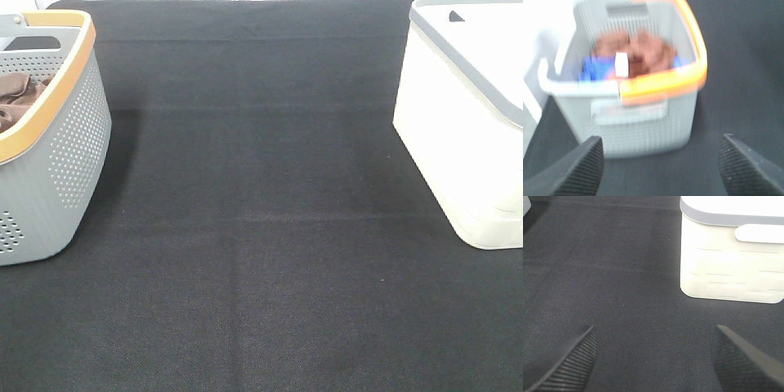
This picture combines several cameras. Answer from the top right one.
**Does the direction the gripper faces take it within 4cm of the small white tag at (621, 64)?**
no

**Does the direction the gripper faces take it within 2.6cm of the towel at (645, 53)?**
no

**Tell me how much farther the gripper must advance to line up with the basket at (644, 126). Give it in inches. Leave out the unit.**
8.8

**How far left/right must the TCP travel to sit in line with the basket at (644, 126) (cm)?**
left 2.5

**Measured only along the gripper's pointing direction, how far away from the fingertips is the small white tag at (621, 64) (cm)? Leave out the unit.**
36.1

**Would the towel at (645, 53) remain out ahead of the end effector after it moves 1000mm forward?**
no

